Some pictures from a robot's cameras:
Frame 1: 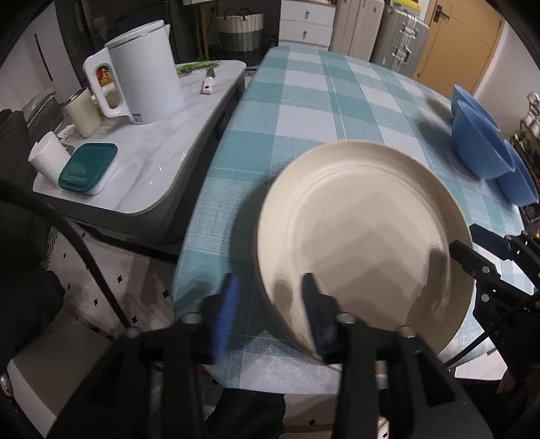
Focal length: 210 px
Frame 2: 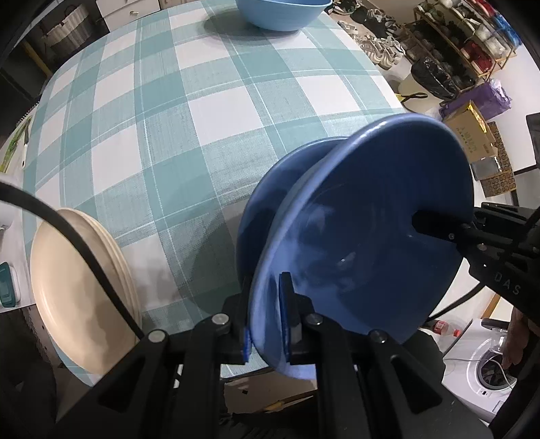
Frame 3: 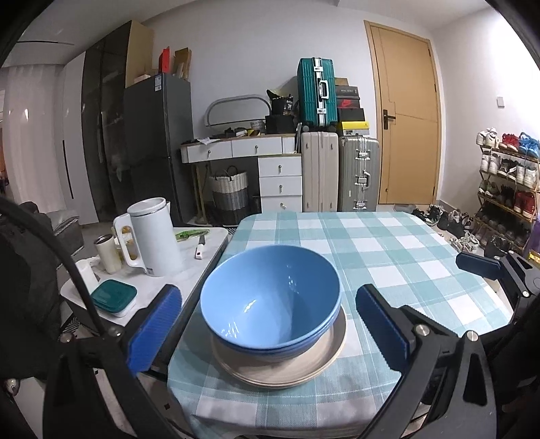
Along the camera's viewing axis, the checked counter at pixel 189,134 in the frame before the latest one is 8.6 in out.
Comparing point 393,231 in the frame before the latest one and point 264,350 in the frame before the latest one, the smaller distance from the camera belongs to point 264,350 in the frame before the latest one.
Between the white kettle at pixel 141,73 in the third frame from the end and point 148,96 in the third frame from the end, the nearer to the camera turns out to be the white kettle at pixel 141,73 in the third frame from the end.
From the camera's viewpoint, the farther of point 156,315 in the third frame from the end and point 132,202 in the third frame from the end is point 156,315 in the third frame from the end.
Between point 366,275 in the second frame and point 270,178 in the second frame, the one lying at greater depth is point 366,275 in the second frame.
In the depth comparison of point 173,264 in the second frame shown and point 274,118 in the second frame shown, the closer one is point 173,264 in the second frame shown.
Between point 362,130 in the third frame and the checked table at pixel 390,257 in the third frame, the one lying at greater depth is point 362,130 in the third frame.
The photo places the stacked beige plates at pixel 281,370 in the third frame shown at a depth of 9.1 in.
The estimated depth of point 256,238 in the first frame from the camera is 5.3 in.
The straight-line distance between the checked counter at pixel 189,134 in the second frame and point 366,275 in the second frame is 9.5 in.
